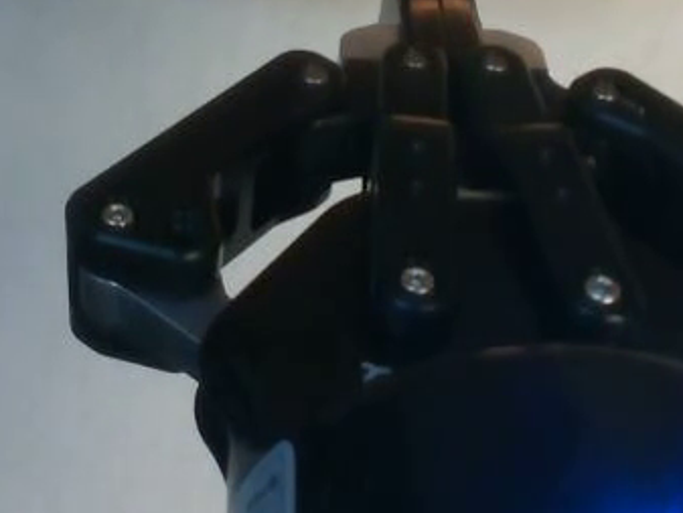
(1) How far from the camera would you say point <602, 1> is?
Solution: 41.5 centimetres
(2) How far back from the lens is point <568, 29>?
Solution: 41.8 centimetres
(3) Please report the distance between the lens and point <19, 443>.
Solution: 46.9 centimetres
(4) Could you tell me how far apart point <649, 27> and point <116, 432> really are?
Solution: 24.3 centimetres
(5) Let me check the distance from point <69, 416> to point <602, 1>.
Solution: 24.4 centimetres
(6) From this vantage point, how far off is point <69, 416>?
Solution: 46.6 centimetres
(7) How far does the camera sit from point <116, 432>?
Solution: 47.0 centimetres
